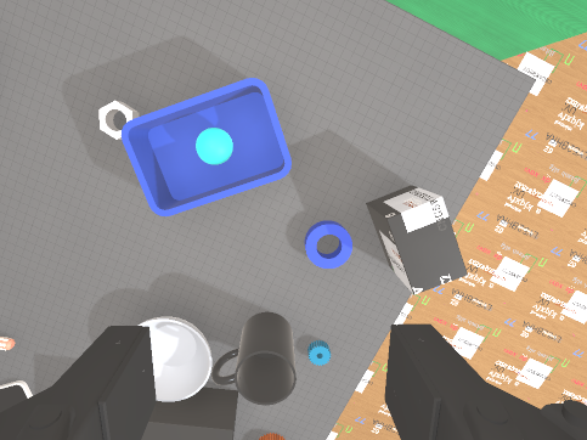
**Question:** Give me the fingertip distance to the mug.
[A] 1377mm [B] 748mm [C] 2532mm [D] 407mm
**Answer:** D

**Question:** How much do the fingers need to go left or right to get in line with the box near column 417, row 238?
[A] right by 154mm [B] left by 154mm
**Answer:** A

**Question:** State whether the roll of tape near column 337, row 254 appears left or right of the gripper.
[A] right [B] left
**Answer:** A

**Question:** How far is the gear near column 319, row 353 from my fingertips?
[A] 200mm [B] 96mm [C] 416mm [D] 46mm
**Answer:** C

**Question:** What's the forward offset of the ball from the fingertips along the tool axis?
[A] 313mm [B] 170mm
**Answer:** A

**Question:** What is the depth gap between the gripper fingertips and the bin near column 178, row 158, along the approach direction only?
[A] 224mm [B] 141mm [C] 356mm [D] 566mm
**Answer:** C

**Question:** Calculate the tool-frame translation, excluding approach, that aligns the gripper with the ball.
[A] left by 62mm, then up by 35mm [B] right by 62mm, then up by 35mm [C] right by 62mm, then down by 35mm [D] left by 62mm, then down by 35mm
**Answer:** A

